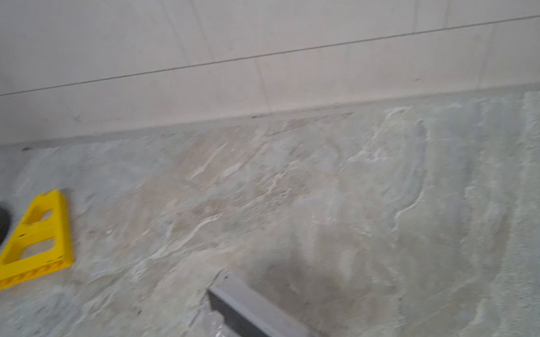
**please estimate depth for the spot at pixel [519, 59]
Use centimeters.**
40.9cm.

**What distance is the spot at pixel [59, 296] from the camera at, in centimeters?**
39.0cm.

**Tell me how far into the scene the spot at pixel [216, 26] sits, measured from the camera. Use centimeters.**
46.4cm.

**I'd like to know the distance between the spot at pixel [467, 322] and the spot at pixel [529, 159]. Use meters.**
0.210m.

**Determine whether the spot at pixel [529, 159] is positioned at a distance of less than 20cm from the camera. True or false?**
False.

